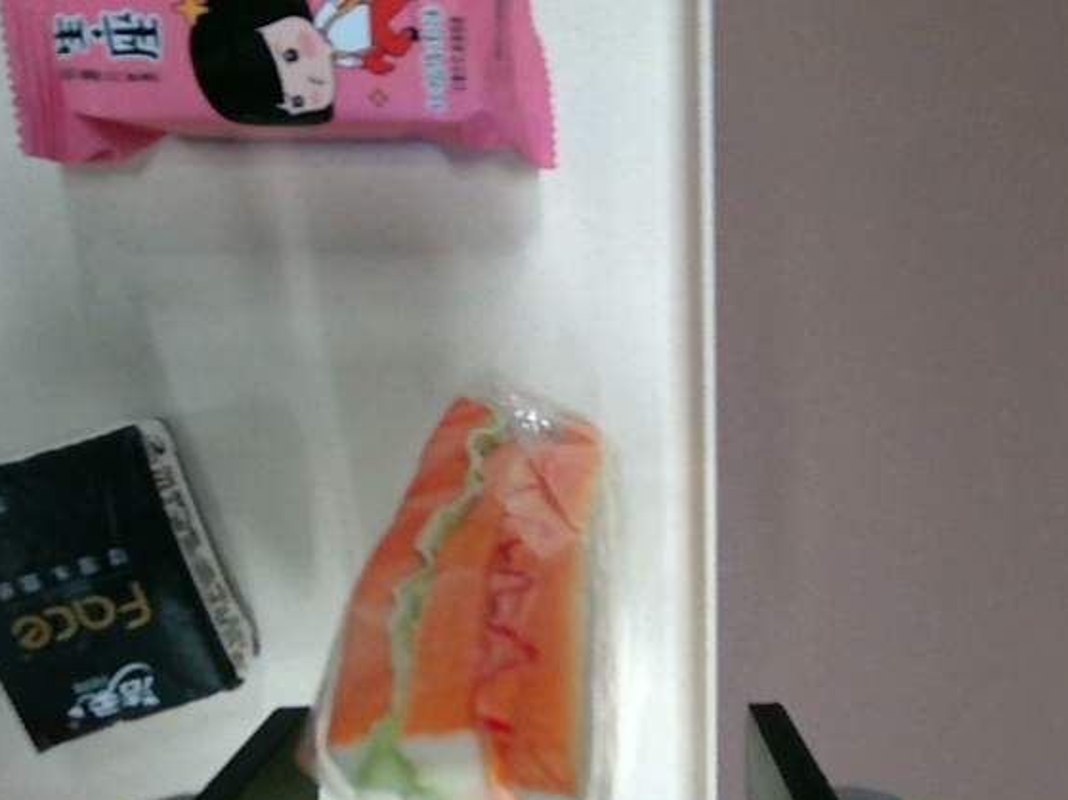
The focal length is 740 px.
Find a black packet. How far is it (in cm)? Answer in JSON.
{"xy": [98, 583], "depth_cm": 17.7}
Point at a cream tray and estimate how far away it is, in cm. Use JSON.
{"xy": [251, 289], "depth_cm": 19.8}
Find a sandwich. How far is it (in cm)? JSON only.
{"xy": [470, 631], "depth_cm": 12.8}
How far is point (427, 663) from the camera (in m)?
0.124
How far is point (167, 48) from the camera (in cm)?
15.5
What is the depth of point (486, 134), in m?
0.176
